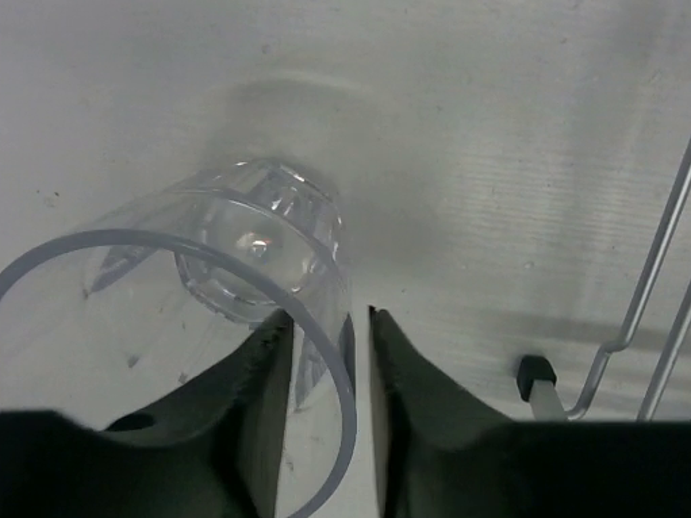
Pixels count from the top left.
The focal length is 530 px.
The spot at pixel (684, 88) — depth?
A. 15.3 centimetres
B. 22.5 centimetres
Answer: A
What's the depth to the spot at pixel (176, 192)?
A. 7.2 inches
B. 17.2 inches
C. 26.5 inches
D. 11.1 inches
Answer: A
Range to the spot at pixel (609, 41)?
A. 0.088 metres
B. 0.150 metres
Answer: B
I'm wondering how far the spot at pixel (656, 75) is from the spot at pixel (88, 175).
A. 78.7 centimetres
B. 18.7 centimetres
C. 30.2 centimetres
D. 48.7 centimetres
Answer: B
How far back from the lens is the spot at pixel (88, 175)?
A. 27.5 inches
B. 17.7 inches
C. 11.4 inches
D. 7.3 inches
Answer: D
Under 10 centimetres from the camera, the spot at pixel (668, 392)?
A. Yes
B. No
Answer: B
